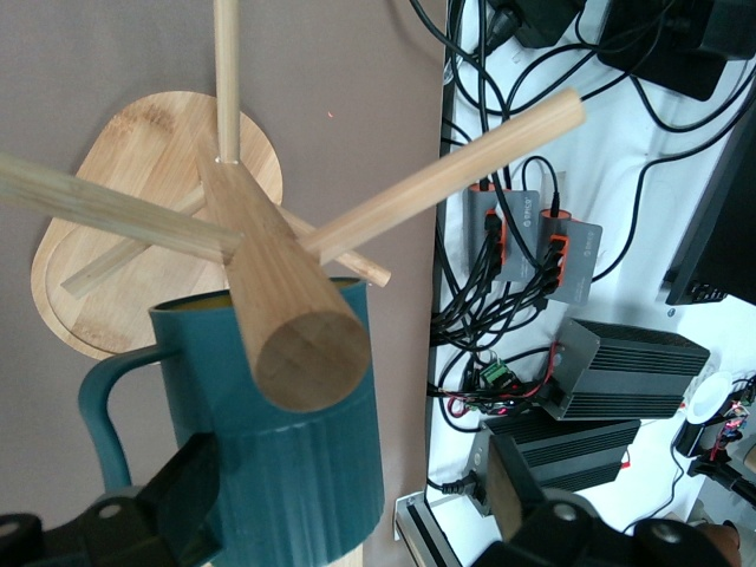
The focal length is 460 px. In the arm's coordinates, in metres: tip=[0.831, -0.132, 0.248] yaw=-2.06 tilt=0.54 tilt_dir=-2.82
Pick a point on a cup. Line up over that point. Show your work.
Cup: pixel (297, 461)
Going straight down, the gripper lands at: (352, 461)
Gap right in the picture ≈ -0.021 m
Gap up in the picture ≈ 0.015 m
Picture right, in the arm's axes = (cos(yaw), sin(yaw)) = (cos(-2.06), sin(-2.06)) = (-0.470, -0.883)
Picture up, in the arm's axes = (-sin(yaw), cos(yaw)) = (0.883, -0.470)
Move = gap right × picture right + gap up × picture up = -0.021 × (-0.470, -0.883) + 0.015 × (0.883, -0.470) = (0.023, 0.011) m
Target = tip + move = (0.831, -0.132) + (0.023, 0.011) = (0.854, -0.121) m
Length of the move = √(0.023² + 0.011²) = 0.025 m
Already lined up (within 0.02 m)? 0.025 ≥ 0.02, so no
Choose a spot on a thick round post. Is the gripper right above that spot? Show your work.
Thick round post: pixel (284, 301)
Going straight down, the gripper lands at: (352, 461)
Gap right in the picture ≈ -0.023 m
Gap up in the picture ≈ 0.086 m
Picture right, in the arm's axes = (cos(yaw), sin(yaw)) = (cos(-2.06), sin(-2.06)) = (-0.470, -0.883)
Picture up, in the arm's axes = (-sin(yaw), cos(yaw)) = (0.883, -0.470)
Move = gap right × picture right + gap up × picture up = -0.023 × (-0.470, -0.883) + 0.086 × (0.883, -0.470) = (0.087, -0.020) m
Target = tip + move = (0.831, -0.132) + (0.087, -0.020) = (0.918, -0.152) m
Length of the move = √(0.087² + (-0.020)²) = 0.089 m
Lined up (within 0.02 m)? 0.089 ≥ 0.02, so no
